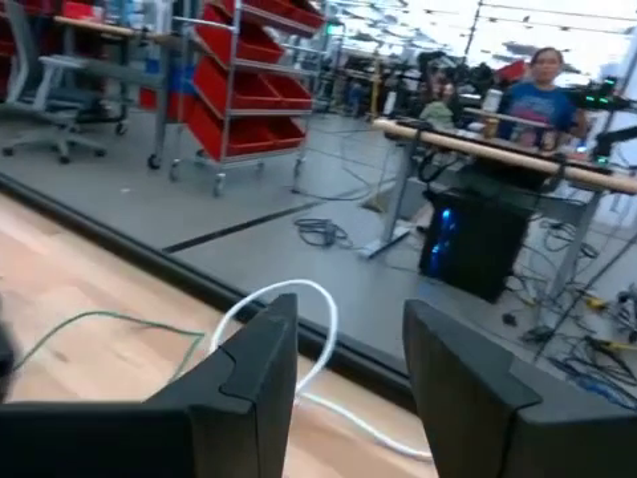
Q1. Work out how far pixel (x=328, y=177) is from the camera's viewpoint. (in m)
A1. 4.017 metres

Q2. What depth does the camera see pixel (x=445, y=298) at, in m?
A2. 2.208 metres

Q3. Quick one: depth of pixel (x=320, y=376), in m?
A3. 0.337 metres

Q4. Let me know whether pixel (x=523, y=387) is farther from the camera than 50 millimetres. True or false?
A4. true

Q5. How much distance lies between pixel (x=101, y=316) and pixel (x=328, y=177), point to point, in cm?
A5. 373.0 centimetres

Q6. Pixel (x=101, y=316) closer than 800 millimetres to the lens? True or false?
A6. true

